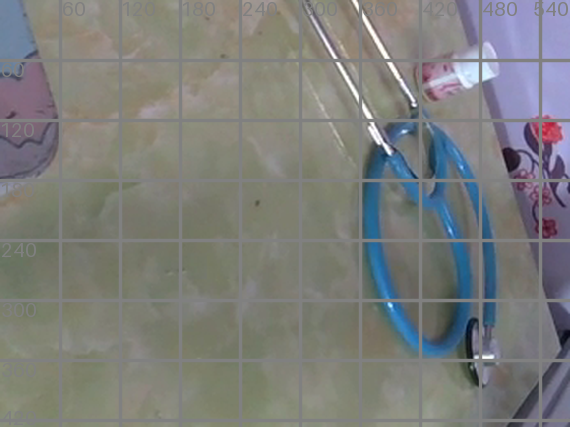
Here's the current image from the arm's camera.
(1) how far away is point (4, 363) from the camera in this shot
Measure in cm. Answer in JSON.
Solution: {"value_cm": 19.1}
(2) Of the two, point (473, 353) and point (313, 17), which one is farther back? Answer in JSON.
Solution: {"value": "point (473, 353)"}
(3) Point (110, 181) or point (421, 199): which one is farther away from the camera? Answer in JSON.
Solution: {"value": "point (421, 199)"}
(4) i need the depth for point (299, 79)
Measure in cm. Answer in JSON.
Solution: {"value_cm": 35.6}
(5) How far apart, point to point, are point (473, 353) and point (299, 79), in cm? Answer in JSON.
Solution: {"value_cm": 20.8}
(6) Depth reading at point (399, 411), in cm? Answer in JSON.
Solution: {"value_cm": 35.6}
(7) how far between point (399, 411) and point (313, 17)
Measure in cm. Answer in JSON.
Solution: {"value_cm": 22.3}
